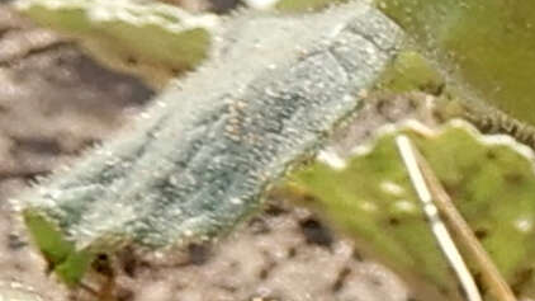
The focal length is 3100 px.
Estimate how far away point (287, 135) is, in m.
0.153
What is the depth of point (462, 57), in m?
0.156
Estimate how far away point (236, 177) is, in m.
0.152
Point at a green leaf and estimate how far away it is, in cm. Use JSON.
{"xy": [214, 137], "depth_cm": 15.4}
